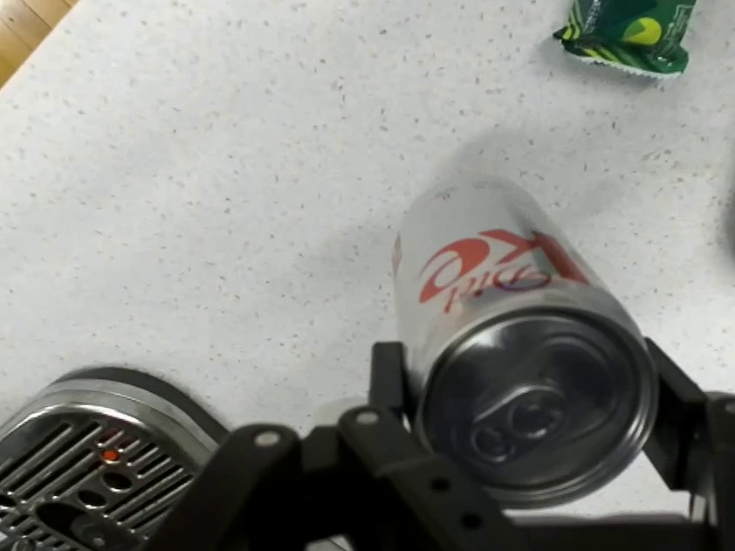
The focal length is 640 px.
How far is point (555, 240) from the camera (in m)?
0.17
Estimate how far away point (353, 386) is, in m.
0.41
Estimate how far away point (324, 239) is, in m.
0.34
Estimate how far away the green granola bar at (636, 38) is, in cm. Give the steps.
Real size ≈ 4.8 cm
Edge pixels: (557, 38), (681, 38)
Size in pixels = 681 - 557 = 124 px
Distance from the camera = focal length · real size / size in pixels = 640 · 4.8 / 124 = 24.8 cm
